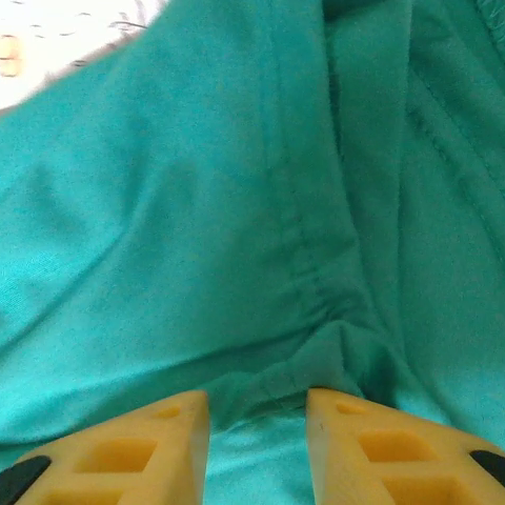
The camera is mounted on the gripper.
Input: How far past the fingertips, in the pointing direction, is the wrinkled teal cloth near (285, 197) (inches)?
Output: 1.2in
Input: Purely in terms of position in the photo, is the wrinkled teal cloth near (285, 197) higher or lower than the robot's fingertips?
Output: Higher
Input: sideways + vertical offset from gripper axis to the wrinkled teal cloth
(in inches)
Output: Right: 0.3in; up: 1.6in
